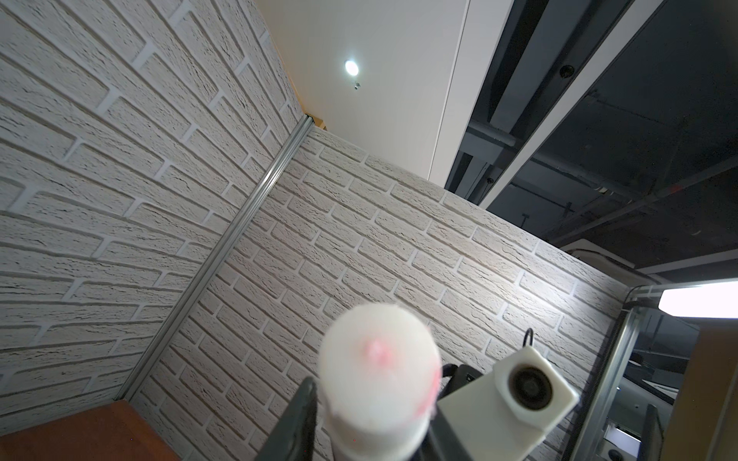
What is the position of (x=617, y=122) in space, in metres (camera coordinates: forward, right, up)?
(1.810, 1.784, 0.756)

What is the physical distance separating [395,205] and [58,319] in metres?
0.766

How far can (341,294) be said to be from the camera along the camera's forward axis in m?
0.710

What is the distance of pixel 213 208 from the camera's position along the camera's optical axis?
0.700 meters

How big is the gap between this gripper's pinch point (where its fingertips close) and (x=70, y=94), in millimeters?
581

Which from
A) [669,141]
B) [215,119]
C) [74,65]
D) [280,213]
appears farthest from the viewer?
[669,141]

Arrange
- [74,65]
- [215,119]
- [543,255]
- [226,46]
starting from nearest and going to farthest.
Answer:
[74,65] → [226,46] → [215,119] → [543,255]

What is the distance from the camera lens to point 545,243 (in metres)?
0.661

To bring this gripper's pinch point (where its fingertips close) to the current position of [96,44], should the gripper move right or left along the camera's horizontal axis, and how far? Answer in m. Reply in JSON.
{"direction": "left", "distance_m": 0.395}

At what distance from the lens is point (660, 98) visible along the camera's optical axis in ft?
5.187

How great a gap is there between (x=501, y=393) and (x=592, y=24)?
7.308 ft

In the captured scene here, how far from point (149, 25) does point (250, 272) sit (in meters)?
0.544

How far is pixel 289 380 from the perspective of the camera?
2.218ft

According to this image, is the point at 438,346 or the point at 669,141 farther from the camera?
the point at 669,141

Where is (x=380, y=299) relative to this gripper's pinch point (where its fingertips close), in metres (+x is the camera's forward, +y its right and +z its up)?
(0.596, 0.045, -0.105)

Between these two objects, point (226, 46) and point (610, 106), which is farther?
point (610, 106)

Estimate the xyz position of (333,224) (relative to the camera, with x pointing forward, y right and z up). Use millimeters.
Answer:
(760, -87, 37)

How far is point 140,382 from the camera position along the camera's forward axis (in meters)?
0.718

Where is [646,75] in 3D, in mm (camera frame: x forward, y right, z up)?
(1534, 1681, 906)

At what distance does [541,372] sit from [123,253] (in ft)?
2.432

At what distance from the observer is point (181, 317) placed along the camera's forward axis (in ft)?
2.441

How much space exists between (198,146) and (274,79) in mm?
258

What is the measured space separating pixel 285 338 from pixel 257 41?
0.684 m

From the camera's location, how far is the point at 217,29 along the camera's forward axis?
1.658ft

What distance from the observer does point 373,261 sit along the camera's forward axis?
2.352ft

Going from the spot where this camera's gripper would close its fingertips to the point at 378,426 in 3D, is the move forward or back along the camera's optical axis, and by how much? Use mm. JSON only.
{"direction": "back", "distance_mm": 37}

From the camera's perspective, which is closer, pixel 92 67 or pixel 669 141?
pixel 92 67
